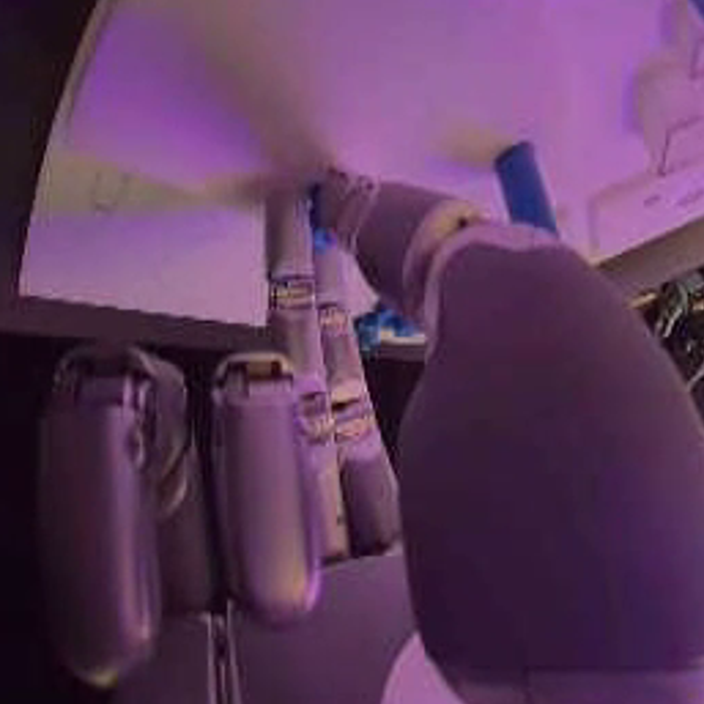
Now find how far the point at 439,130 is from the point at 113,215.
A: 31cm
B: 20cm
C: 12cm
C

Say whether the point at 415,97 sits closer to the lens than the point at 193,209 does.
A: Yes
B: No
A

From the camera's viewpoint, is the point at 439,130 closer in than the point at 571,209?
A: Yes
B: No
A

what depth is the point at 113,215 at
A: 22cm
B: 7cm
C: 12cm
C

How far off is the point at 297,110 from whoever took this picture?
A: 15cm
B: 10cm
B

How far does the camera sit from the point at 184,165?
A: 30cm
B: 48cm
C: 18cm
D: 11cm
D

